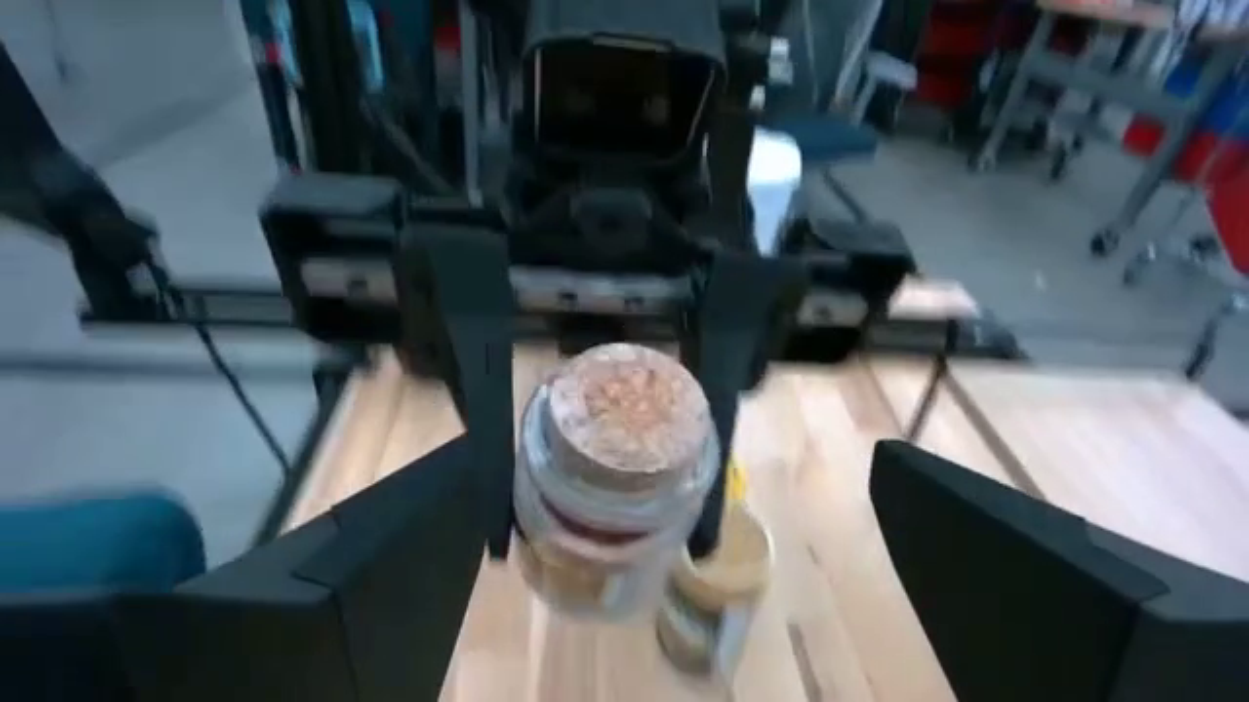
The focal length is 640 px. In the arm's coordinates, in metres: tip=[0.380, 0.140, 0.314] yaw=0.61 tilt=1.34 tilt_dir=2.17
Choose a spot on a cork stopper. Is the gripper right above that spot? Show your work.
Cork stopper: pixel (627, 402)
Where the gripper would land: (683, 493)
Error right in the image ≈ -0.010 m
Error up in the image ≈ 0.013 m
Image right, in the arm's axes = (cos(yaw), sin(yaw)) = (cos(0.61), sin(0.61)) = (0.820, 0.573)
Image up, in the arm's axes = (-sin(yaw), cos(yaw)) = (-0.573, 0.820)
Move = error right × image right + error up × image up = -0.010 × (0.820, 0.573) + 0.013 × (-0.573, 0.820) = (-0.016, 0.005) m
New position = tip + move = (0.380, 0.140) + (-0.016, 0.005) = (0.364, 0.145) m
Length of the move = √((-0.016)² + 0.005²) = 0.017 m
Lined up (within 0.02 m)? 0.017 < 0.02, so yes
